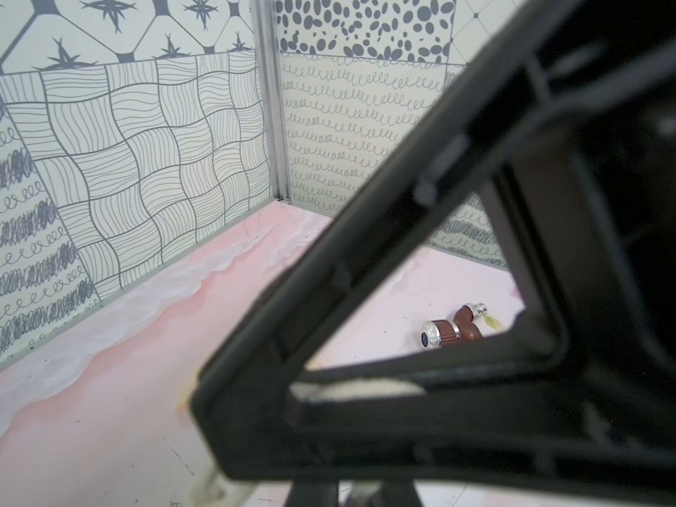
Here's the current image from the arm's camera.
The z-distance from the camera to the surface at (2, 155) is 35.6 cm.
The surface at (57, 456) has a depth from the camera of 31.0 cm.
The image puts the surface at (31, 486) at a depth of 29.1 cm.
The distance from the camera to the surface at (469, 297) is 46.3 cm.
The surface at (469, 297) and the surface at (283, 223) sit about 35.7 cm from each other.
